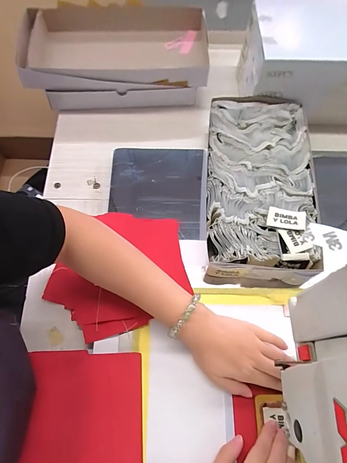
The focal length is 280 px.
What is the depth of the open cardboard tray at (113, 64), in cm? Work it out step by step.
Edge pixels: (16, 57), (209, 57)
Real size ~ 37.6 cm
Size in pixels = 209 - 16 = 193 px
Depth = focal length * real size / size in pixels = 280 * 37.6 / 193 = 54.5 cm
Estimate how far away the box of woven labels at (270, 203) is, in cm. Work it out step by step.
Edge pixels: (269, 96), (265, 286)
Real size ~ 30.4 cm
Size in pixels = sqrt((269 - 265)**2 + (286 - 96)**2) = 190 px
Depth = focal length * real size / size in pixels = 280 * 30.4 / 190 = 44.8 cm
